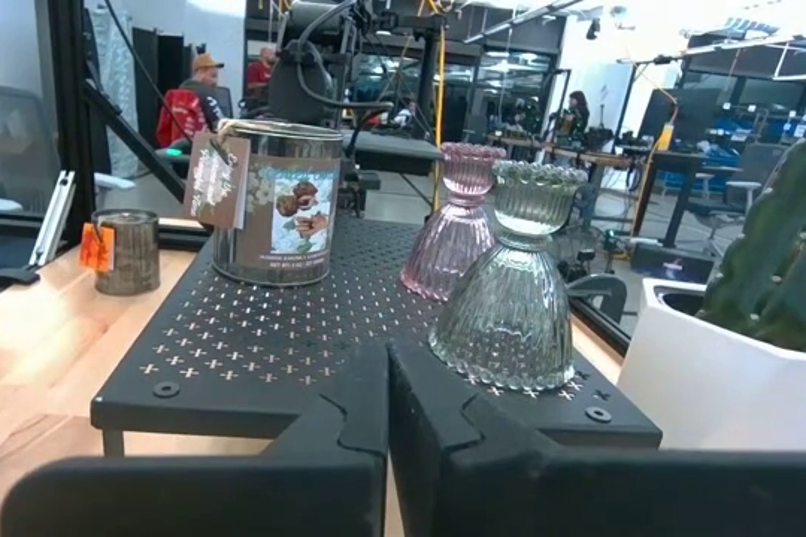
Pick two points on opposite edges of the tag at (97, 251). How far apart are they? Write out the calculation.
Real size ≈ 4.4 cm
Opposite edges: (97, 233), (97, 270)
Apparent size = 270 − 233 = 37 px
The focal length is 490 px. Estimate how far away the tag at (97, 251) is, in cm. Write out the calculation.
Distance = focal length × real size / apparent size = 490 × 4.4 / 37 = 58.3 cm
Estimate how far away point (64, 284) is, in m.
0.594
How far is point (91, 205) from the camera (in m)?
0.730
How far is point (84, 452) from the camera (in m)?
0.332
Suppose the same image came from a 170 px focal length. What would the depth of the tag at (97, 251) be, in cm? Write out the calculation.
Distance = focal length × real size / apparent size = 170 × 4.4 / 37 = 20.2 cm
